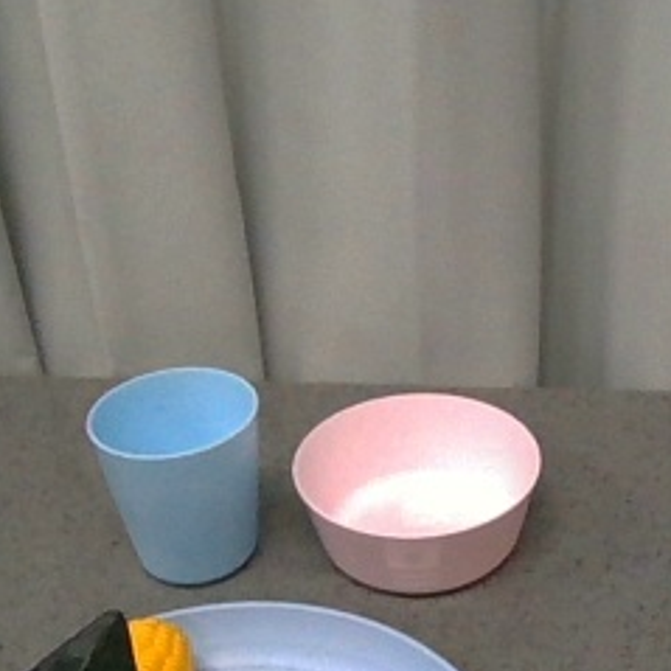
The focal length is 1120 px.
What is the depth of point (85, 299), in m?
0.69
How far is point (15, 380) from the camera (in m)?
0.70
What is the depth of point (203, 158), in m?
0.62
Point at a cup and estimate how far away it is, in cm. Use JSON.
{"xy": [209, 503], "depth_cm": 50.4}
